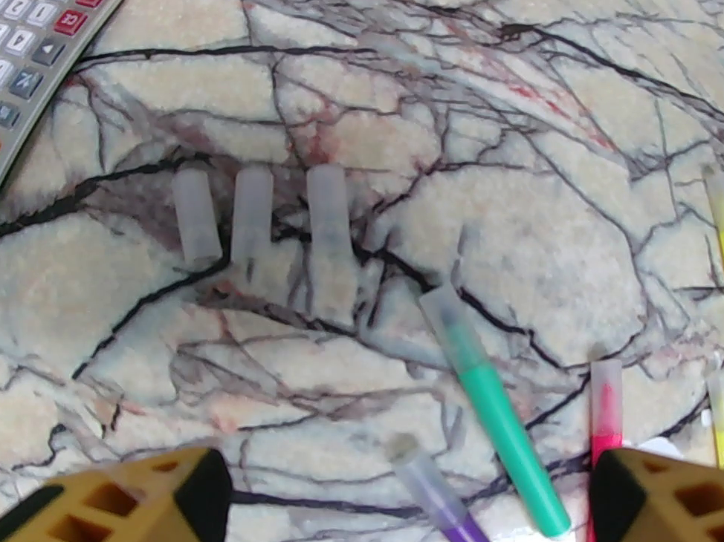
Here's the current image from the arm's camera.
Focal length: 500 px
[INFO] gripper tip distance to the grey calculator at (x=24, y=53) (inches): 9.1
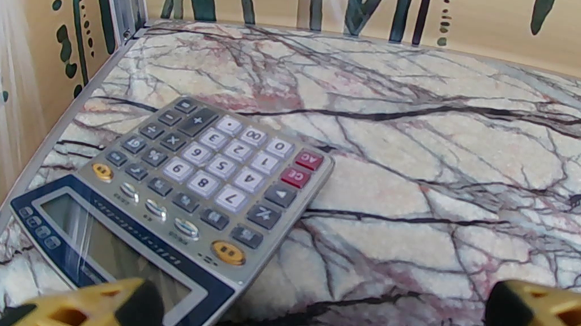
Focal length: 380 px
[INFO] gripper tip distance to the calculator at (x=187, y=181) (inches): 5.9
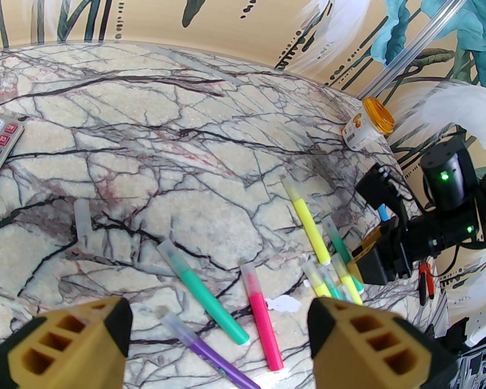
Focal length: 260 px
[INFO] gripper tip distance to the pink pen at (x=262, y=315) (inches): 6.7
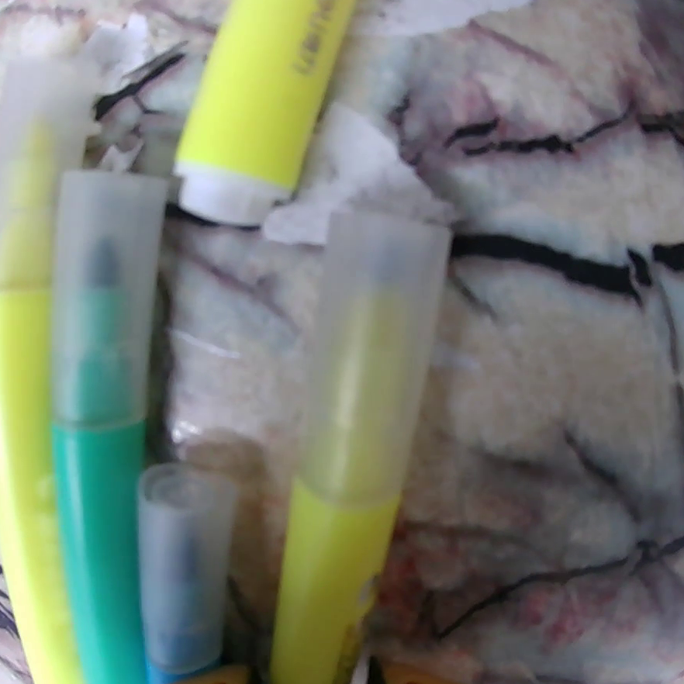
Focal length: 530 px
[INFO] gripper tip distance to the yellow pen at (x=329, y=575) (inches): 1.3
